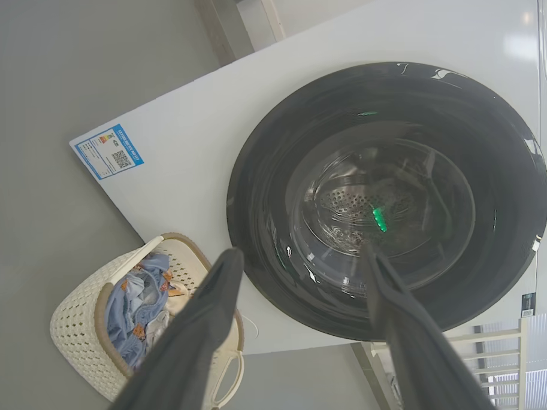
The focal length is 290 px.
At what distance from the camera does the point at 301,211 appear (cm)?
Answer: 51.7 cm.
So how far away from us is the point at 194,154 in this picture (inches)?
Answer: 18.9 in.
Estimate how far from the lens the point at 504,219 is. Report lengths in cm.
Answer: 39.0 cm.
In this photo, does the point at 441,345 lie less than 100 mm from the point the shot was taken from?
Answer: Yes.
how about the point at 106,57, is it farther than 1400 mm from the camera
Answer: No.
